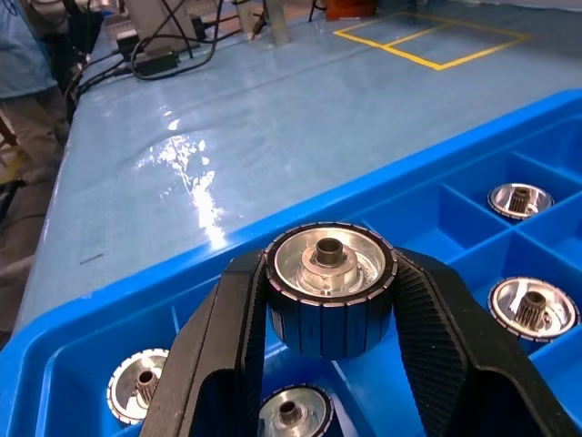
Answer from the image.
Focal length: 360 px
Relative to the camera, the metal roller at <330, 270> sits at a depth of 8.7 centimeters.
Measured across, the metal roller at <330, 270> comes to 2.9 centimeters.
